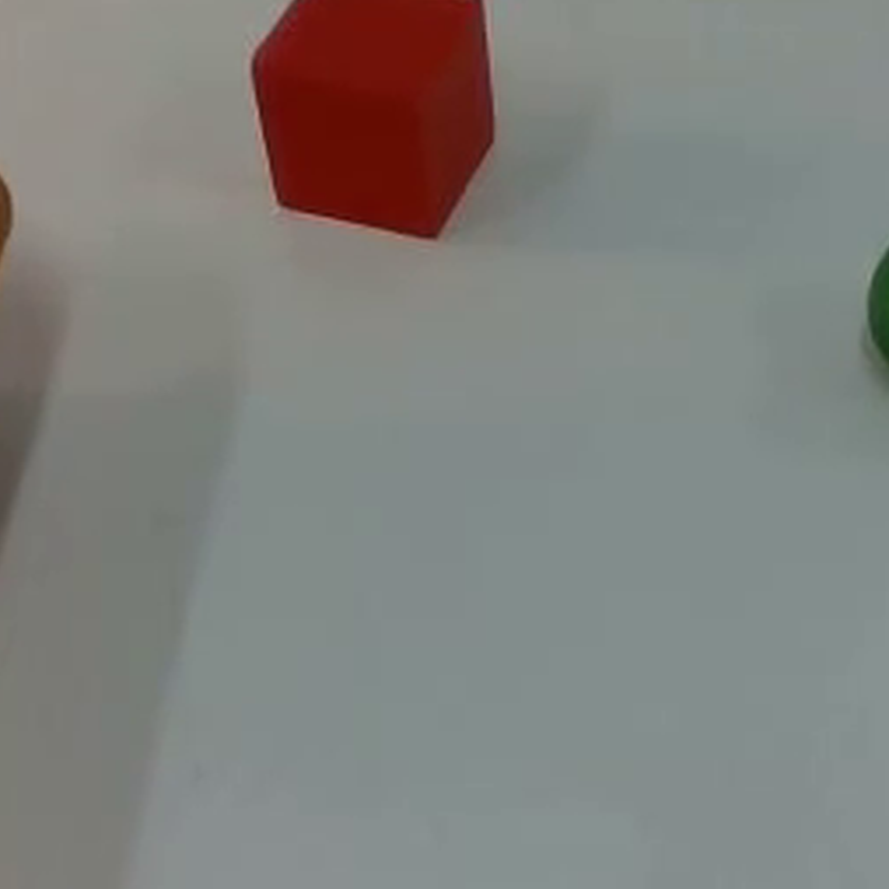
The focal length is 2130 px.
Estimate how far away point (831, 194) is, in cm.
59.1
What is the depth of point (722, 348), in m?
0.551
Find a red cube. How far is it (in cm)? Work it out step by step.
Location: (372, 78)
Opposite edges: (253, 74), (490, 121)
Span in the image = sqrt((490 - 253)**2 + (121 - 74)**2) = 242 px
Physical span ~ 6.7 cm
Depth = focal length * physical span / span in the image = 2130 * 6.7 / 242 = 59.0 cm
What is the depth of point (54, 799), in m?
0.464
